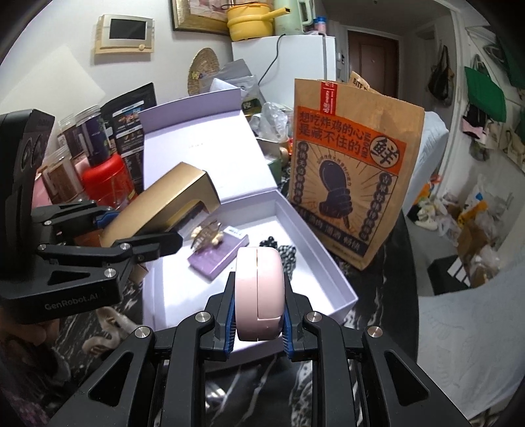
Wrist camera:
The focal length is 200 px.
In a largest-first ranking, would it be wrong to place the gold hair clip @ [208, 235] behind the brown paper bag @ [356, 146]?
No.
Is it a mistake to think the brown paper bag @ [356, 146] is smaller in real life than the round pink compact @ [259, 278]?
Yes.
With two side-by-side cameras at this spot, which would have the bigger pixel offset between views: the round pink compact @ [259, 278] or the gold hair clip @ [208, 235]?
The round pink compact.
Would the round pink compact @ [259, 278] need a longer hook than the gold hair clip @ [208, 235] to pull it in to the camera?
No.
